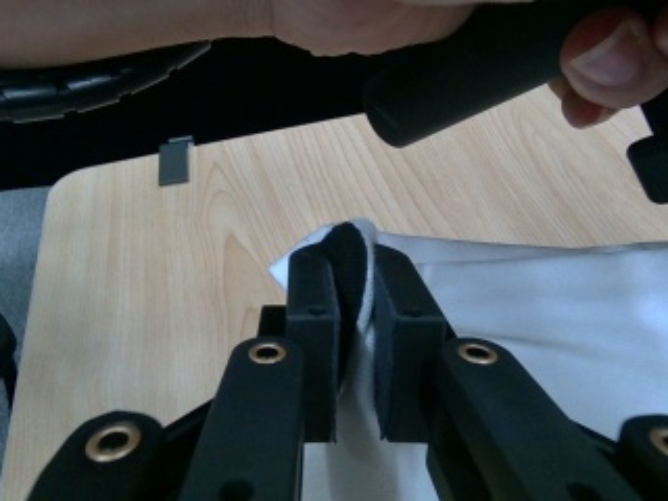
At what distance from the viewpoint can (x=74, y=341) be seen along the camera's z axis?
237mm

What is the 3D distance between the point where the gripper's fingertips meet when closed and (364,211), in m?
0.19

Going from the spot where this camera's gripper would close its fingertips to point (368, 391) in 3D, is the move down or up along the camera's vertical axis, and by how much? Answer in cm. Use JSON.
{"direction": "down", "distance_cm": 2.1}

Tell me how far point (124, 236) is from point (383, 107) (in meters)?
0.22

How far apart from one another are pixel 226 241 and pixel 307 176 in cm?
7.7

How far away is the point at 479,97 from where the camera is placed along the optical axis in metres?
0.12

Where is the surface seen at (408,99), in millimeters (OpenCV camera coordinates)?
(20, -42, 126)

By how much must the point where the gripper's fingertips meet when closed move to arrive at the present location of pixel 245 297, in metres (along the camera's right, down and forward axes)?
(-0.051, 0.020, 0.142)

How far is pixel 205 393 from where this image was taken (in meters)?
0.22

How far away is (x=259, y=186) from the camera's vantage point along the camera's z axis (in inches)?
12.24

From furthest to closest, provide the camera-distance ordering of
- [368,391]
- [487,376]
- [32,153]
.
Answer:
[32,153] → [368,391] → [487,376]

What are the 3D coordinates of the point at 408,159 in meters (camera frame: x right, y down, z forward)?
(0.052, -0.065, 0.328)

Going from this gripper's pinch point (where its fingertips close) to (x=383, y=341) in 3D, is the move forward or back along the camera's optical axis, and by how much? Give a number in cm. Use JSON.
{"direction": "back", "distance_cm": 3.0}

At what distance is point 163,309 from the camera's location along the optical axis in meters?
0.25

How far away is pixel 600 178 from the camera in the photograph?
0.32 m

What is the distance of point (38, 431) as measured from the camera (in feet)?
0.68

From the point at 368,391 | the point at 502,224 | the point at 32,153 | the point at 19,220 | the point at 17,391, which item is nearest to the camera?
the point at 368,391

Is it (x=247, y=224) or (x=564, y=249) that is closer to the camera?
(x=564, y=249)

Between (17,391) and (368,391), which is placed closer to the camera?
(368,391)

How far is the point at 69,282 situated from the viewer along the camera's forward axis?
0.26 metres

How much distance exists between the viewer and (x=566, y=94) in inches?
4.60

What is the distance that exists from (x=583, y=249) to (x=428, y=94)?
0.17m

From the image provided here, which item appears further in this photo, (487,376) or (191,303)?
(191,303)

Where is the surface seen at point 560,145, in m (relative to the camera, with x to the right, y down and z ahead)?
(0.162, -0.076, 0.337)

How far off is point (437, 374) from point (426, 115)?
0.08 metres

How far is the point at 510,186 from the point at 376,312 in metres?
0.25

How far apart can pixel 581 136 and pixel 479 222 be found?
4.84 inches
